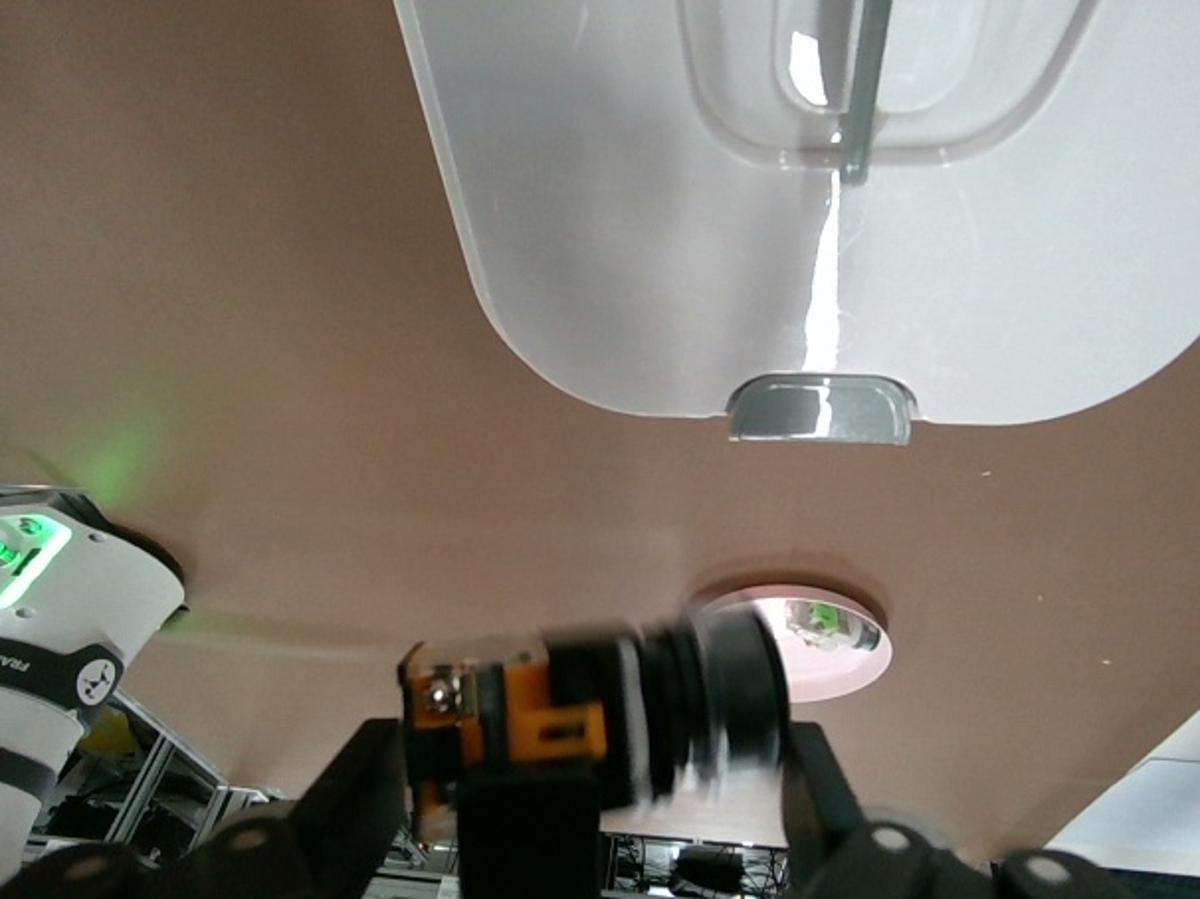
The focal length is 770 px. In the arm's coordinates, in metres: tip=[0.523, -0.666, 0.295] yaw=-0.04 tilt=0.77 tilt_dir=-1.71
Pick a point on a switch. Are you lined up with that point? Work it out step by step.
Switch: pixel (595, 711)
Where the gripper would land if it went straight down: (646, 339)
Offset right in the picture ≈ 0.003 m
Offset up in the picture ≈ 0.028 m, ignoring height (the point only appears below the landing spot because of the viewpoint)
Picture right, in the arm's axes = (cos(yaw), sin(yaw)) = (cos(-0.04), sin(-0.04)) = (0.999, -0.040)
Picture up, in the arm's axes = (-sin(yaw), cos(yaw)) = (0.040, 0.999)
Move = offset right × picture right + offset up × picture up = 0.003 × (0.999, -0.040) + 0.028 × (0.040, 0.999) = (0.004, 0.028) m
Goal = tip + move = (0.523, -0.666) + (0.004, 0.028) = (0.527, -0.638) m
Distance to move = √(0.004² + 0.028²) = 0.028 m
Lined up (within 0.02 m)? 0.028 ≥ 0.02, so no
